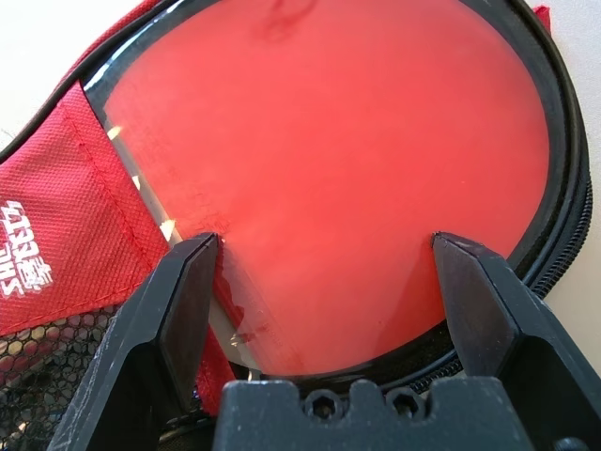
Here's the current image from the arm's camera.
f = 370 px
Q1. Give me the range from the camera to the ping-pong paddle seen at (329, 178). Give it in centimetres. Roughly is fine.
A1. It's roughly 12 cm from the lens.

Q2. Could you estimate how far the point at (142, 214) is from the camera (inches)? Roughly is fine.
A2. Looks like 5 in.

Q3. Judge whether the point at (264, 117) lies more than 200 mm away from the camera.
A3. No

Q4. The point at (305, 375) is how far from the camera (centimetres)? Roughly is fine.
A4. About 11 cm from the camera.

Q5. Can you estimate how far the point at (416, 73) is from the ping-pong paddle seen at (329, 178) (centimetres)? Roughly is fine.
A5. Just about 5 cm.

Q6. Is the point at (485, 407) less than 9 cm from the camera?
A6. Yes

